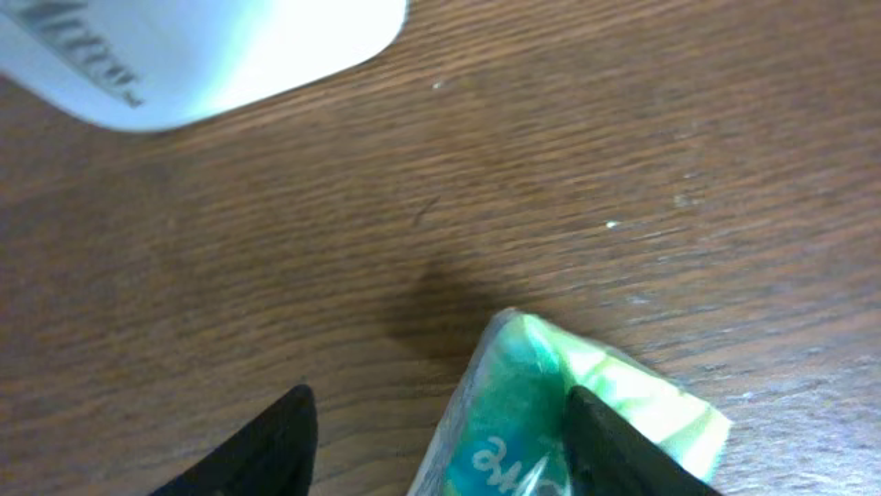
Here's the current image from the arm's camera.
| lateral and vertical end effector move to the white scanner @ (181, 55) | Left: 2 in, up: 3 in |
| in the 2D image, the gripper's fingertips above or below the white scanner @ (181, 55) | Below |
